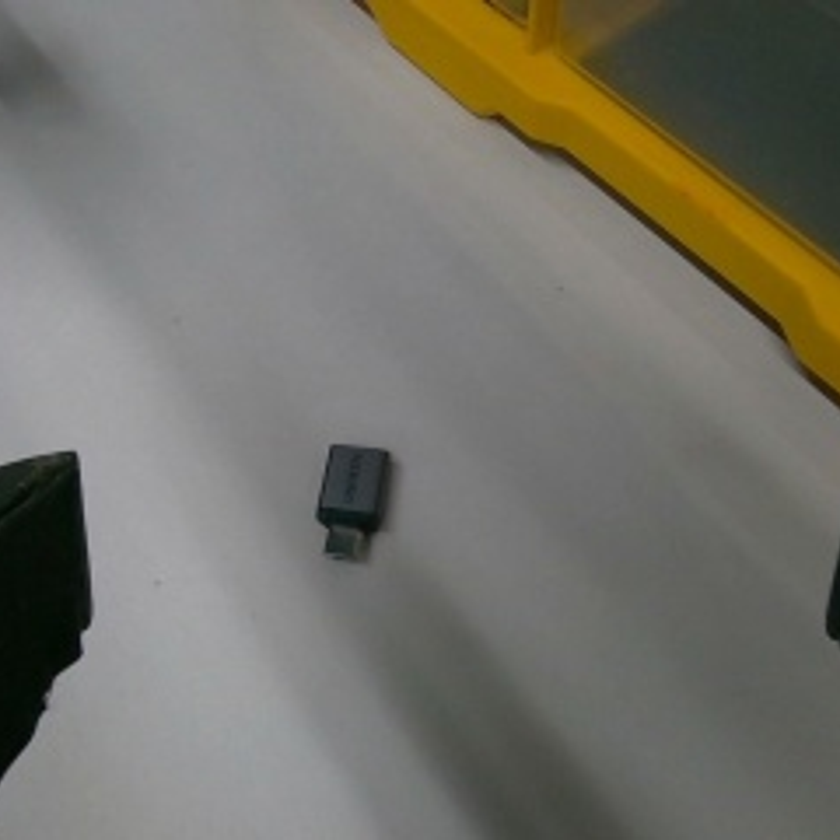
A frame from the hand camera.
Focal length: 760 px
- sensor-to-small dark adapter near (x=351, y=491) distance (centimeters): 17.5
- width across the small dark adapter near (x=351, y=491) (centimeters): 1.4
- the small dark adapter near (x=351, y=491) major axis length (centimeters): 2.6
